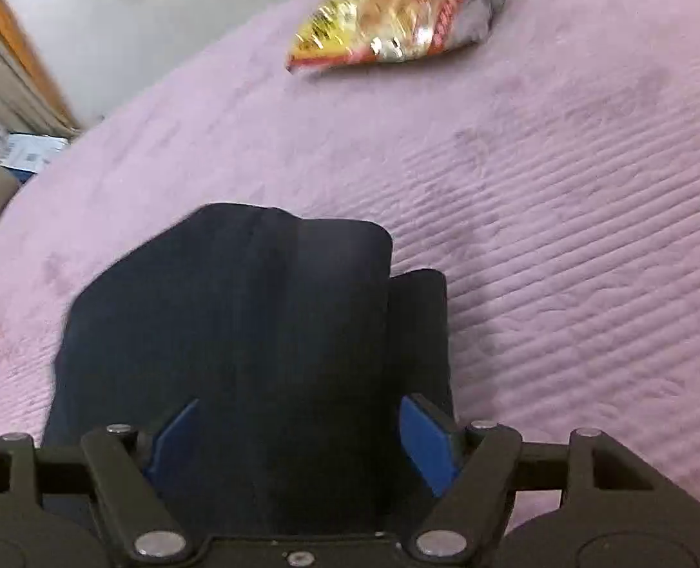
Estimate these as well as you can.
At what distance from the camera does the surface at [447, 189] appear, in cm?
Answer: 31.8
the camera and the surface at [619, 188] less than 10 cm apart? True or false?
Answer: false
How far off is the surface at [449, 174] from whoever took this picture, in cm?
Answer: 32.6
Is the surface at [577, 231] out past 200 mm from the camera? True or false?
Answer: true
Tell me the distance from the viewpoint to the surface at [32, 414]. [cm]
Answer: 42.4
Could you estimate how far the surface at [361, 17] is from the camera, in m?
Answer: 0.485
